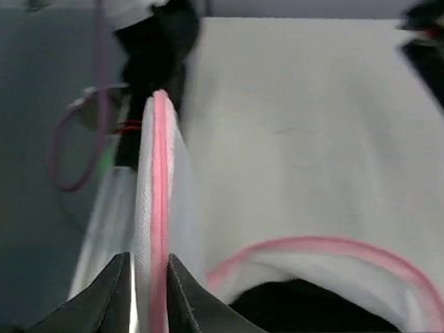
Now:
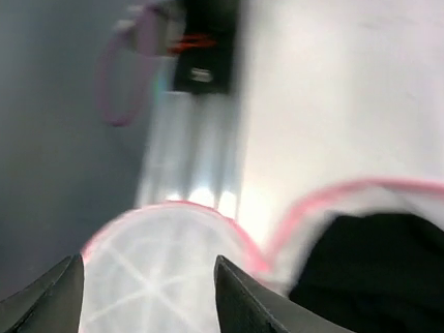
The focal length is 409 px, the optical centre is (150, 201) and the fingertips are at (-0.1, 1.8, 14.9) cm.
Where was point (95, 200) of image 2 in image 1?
[38, 258]
